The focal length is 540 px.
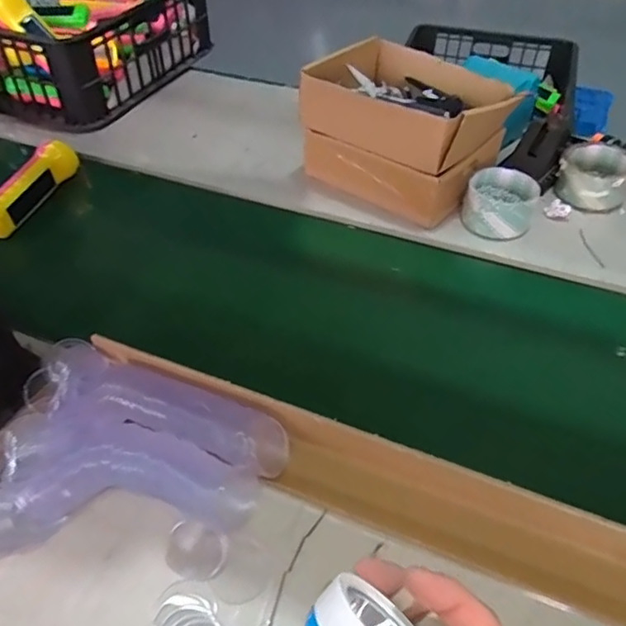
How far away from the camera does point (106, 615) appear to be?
38.3cm

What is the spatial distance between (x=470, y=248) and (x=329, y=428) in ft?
1.109

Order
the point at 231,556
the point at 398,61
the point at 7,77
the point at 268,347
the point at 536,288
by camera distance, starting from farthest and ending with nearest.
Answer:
the point at 7,77, the point at 398,61, the point at 268,347, the point at 536,288, the point at 231,556

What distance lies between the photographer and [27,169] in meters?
0.698

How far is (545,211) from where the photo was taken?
69.8 centimetres

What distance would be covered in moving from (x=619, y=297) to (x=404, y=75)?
424 millimetres

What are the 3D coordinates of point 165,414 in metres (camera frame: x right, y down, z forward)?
(-0.124, 0.086, 0.455)

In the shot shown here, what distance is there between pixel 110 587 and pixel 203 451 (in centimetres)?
11.4

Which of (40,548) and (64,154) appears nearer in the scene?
(40,548)

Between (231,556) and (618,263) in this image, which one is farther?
(618,263)

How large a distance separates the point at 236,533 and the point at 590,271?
1.617ft

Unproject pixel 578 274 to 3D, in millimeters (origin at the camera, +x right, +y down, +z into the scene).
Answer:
(310, -45, 633)

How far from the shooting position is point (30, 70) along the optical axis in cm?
83.4

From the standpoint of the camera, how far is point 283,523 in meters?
0.420

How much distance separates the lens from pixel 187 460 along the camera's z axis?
0.436 m

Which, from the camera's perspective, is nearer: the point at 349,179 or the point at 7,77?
the point at 349,179

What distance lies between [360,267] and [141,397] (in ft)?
1.052

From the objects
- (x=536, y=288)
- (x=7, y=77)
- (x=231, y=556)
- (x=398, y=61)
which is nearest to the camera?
(x=231, y=556)

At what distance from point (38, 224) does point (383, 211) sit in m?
0.503

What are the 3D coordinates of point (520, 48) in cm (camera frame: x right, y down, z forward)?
(54.9, -69.9, 143.1)

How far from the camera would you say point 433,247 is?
26.56 inches

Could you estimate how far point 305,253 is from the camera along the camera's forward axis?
2.216ft

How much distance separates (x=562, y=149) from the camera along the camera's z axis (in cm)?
74.2
